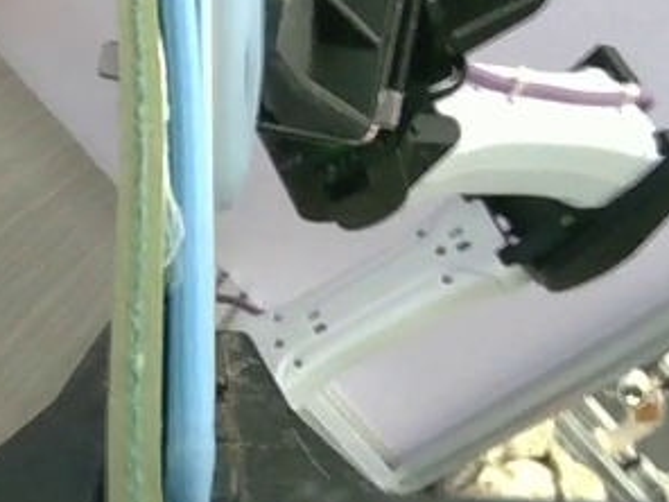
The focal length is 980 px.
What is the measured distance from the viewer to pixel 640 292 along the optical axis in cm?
92.4

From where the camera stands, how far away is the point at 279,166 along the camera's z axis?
0.388 m

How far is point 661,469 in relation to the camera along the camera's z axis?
5.321 feet

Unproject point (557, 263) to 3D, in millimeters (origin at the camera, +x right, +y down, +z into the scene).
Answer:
(126, 7, 593)

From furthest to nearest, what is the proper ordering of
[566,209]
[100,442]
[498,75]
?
[566,209] > [498,75] > [100,442]

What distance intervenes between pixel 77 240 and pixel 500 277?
16.37 inches

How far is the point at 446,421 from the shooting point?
1.016 metres

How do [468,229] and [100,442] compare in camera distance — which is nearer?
[100,442]

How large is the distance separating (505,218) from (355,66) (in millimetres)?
385

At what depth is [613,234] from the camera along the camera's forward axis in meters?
0.574

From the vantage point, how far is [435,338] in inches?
38.75

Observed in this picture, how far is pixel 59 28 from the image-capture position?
0.938m

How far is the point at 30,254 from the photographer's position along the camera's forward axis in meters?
0.793

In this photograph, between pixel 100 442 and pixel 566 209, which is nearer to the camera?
pixel 100 442

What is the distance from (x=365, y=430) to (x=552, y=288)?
46.0 centimetres

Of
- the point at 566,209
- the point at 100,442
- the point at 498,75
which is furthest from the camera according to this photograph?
the point at 566,209

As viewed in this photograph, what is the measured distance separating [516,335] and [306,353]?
1.249 feet

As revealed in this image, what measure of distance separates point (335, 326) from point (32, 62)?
49.9 cm

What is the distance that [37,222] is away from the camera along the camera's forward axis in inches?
32.41

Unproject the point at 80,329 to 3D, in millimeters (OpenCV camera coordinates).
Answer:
(-212, 65, 797)

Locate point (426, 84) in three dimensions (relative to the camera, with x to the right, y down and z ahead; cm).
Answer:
(3.4, -6.5, 38.8)

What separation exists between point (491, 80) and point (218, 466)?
40.5 cm
